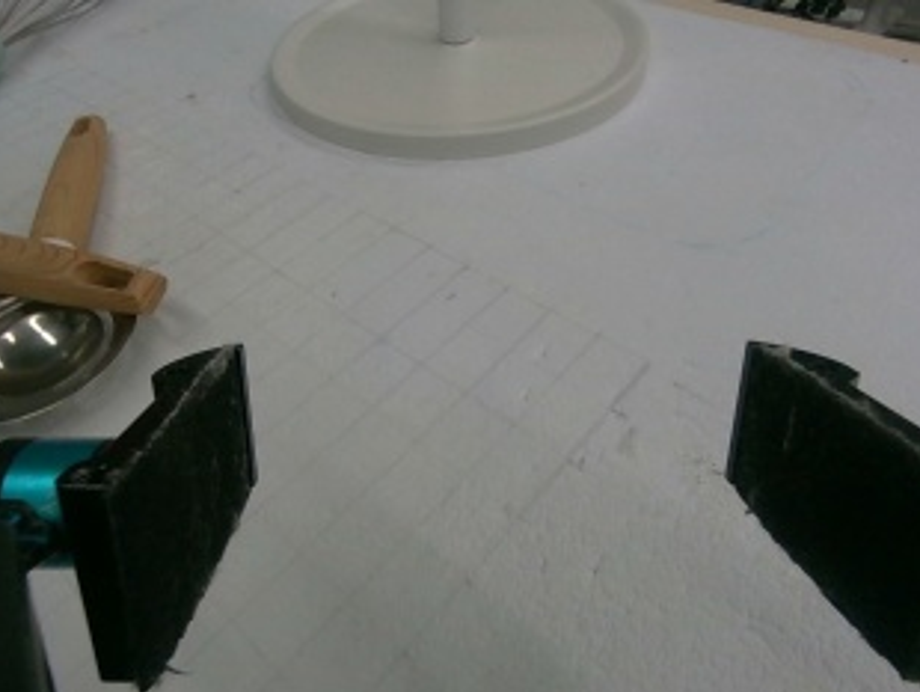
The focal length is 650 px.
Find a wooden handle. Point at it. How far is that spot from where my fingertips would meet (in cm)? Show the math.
Where the fingertips would meet: pixel (476, 392), depth ≈ 11.2 cm
Wooden handle: pixel (43, 271), depth ≈ 22.1 cm
Forward = object depth − fingertip depth = 22.1 − 11.2 = 10.9 cm
Right of the fingertips ≈ -14.1 cm
Down from the fingertips ≈ -3.5 cm
Total distance = √(forward² + right² + down²) = √(10.9² + (-14.1)² + (-3.5)²) = 18.2 cm
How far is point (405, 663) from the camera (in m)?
0.156
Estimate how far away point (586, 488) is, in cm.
18.4
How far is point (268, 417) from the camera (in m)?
0.209
